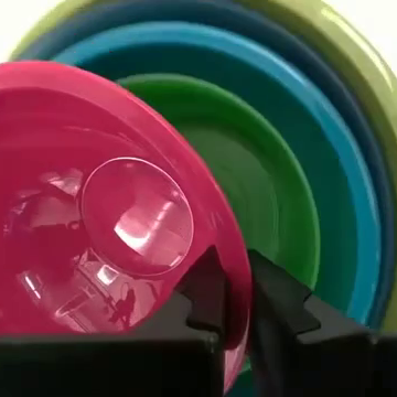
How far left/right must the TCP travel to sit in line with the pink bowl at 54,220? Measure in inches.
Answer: Left: 2.8 inches.
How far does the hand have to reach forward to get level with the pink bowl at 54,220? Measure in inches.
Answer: 1.6 inches.
